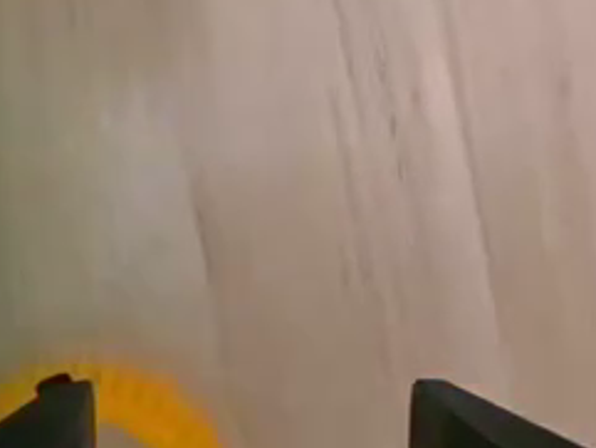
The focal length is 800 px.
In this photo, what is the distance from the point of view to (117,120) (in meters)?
0.134

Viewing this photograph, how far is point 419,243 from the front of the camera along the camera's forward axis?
13.5cm

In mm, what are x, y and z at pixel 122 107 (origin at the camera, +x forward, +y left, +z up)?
(134, 30, 20)

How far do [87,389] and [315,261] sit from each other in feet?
0.156

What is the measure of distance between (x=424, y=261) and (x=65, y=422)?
68mm

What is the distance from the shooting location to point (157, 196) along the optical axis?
0.439 feet

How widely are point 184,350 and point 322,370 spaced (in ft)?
0.077

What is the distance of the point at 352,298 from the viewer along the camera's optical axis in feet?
0.441

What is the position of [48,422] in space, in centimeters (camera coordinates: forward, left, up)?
(8.6, 2.8, -2.2)

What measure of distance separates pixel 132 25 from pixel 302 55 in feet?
0.095

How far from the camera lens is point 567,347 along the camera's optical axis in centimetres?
13.5

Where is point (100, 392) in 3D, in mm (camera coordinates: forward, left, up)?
(132, 34, -29)

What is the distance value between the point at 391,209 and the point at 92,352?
5.6 cm

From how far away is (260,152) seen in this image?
0.441 feet

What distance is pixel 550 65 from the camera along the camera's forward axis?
0.136m

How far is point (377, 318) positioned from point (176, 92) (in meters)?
0.050

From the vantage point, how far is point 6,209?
133 mm

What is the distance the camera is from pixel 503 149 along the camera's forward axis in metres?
0.135
